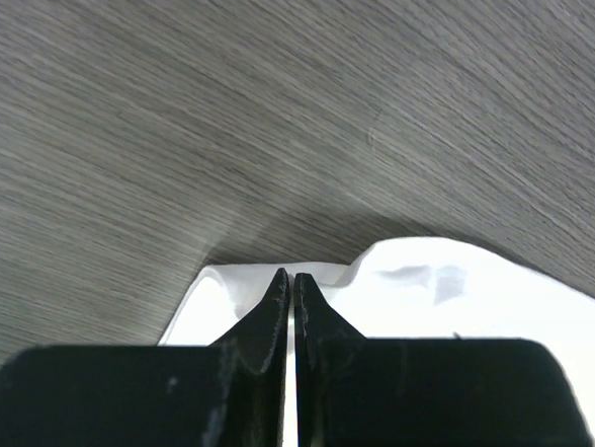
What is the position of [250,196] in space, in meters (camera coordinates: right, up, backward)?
(-0.020, 0.011, -0.169)

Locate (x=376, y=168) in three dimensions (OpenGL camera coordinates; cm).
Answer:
(3.4, 2.3, -17.1)

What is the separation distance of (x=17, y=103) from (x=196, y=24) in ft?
0.228

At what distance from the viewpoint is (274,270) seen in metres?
0.183

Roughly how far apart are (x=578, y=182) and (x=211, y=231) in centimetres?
17.4

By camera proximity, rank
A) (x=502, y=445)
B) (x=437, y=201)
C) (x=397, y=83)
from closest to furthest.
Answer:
(x=502, y=445)
(x=397, y=83)
(x=437, y=201)

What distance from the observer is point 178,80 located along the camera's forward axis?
145mm

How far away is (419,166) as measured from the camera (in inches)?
6.80

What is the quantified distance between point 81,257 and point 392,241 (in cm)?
13.8

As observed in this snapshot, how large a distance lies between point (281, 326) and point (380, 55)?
0.112 m

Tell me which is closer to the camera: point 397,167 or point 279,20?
point 279,20

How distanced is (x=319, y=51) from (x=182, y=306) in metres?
0.126

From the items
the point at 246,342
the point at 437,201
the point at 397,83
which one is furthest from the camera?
the point at 437,201

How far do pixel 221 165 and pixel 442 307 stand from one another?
0.425 feet

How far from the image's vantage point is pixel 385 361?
0.032m

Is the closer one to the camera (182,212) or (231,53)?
(231,53)

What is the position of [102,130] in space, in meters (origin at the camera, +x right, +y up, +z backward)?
(-0.073, 0.035, -0.149)

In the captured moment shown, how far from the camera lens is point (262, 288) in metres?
0.180

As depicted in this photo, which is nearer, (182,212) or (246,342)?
(246,342)

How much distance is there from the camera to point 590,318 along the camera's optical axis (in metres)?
0.226

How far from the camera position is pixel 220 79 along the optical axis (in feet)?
0.482

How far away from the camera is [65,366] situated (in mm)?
32

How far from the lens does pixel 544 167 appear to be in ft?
0.595
